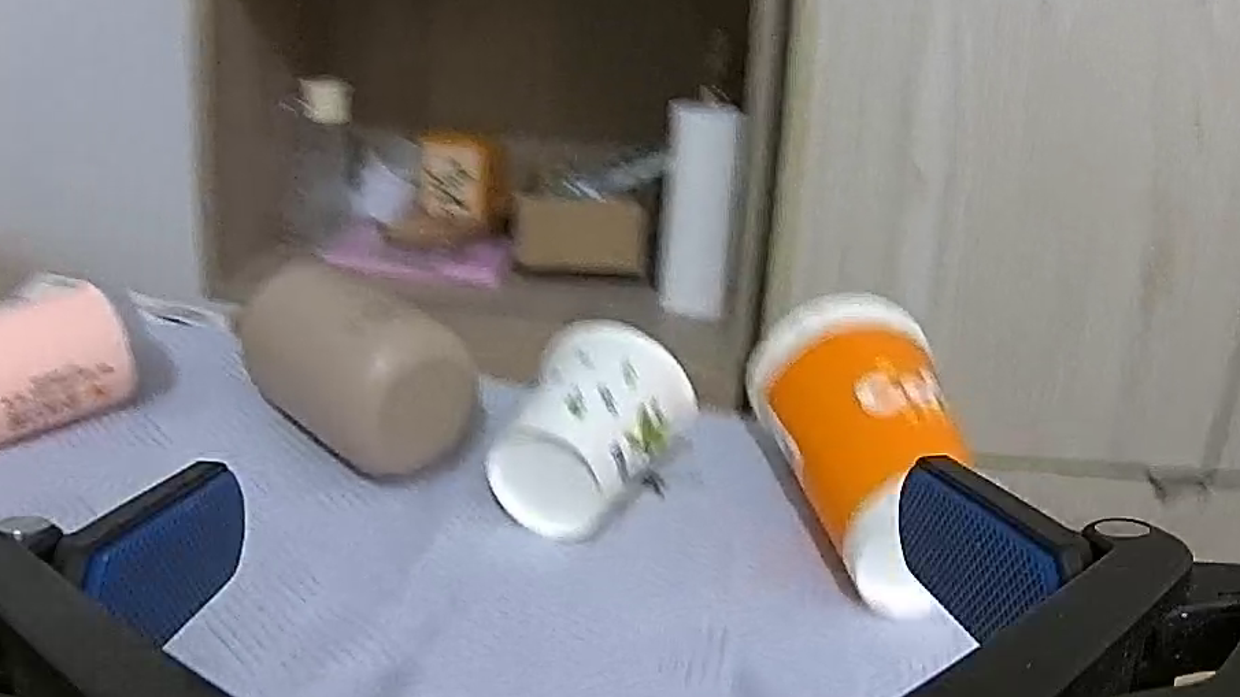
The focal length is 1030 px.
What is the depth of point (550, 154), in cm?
108.5
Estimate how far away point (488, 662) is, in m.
0.33
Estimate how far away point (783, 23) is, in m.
0.74
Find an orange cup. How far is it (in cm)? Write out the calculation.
Position in the image: (841, 379)
Edges: (806, 495), (948, 414)
Apparent size = sqrt((948 - 806)**2 + (495 - 414)**2) = 163 px
True size ~ 6.7 cm
Depth = focal length * true size / apparent size = 1030 * 6.7 / 163 = 42.3 cm
